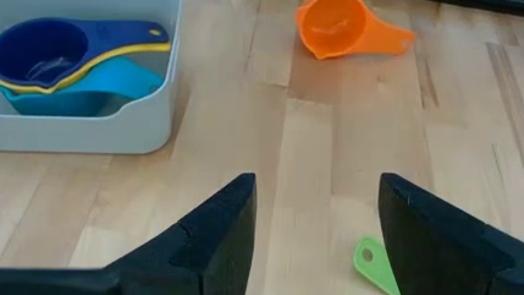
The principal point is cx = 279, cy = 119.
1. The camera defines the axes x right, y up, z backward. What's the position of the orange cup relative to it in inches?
(2.6, 4.2, -17.0)
